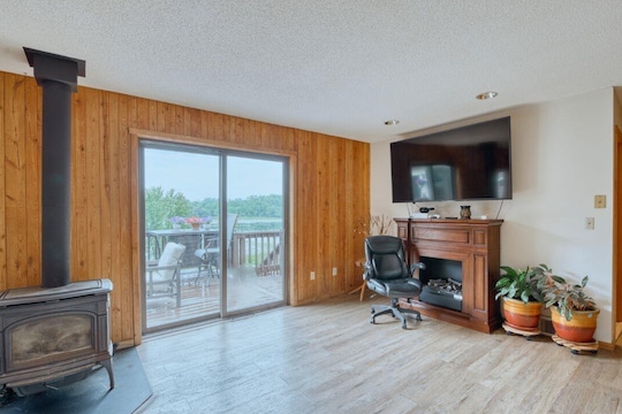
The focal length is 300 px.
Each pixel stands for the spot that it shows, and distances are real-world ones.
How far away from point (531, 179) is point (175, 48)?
359cm

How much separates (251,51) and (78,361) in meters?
2.48

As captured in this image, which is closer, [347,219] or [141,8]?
[141,8]

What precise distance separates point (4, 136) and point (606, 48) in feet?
14.8

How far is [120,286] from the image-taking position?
2894 mm

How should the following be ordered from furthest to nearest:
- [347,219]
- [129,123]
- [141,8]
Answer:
[347,219] > [129,123] > [141,8]

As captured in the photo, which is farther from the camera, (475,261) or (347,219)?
(347,219)

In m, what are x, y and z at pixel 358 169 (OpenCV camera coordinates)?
(0.78, -0.60, 4.87)

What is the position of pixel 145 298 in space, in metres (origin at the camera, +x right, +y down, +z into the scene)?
(-1.71, 0.96, 3.15)

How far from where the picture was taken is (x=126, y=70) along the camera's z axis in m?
2.45

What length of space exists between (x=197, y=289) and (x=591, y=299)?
13.1 ft

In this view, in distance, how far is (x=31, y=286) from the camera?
2.31 metres

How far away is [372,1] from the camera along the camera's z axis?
1637 mm

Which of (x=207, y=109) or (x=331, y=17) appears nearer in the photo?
(x=331, y=17)

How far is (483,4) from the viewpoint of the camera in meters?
1.64

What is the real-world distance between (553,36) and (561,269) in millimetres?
2244

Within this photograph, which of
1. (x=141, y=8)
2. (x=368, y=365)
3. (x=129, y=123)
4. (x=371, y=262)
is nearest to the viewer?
(x=141, y=8)

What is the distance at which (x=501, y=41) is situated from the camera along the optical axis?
6.56ft

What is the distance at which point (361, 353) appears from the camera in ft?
8.78

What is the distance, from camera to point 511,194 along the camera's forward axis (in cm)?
320

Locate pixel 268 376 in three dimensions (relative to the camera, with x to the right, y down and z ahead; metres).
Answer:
(-0.32, 1.32, 2.32)

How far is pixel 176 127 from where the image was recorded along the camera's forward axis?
3221mm

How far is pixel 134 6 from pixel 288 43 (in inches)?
34.9
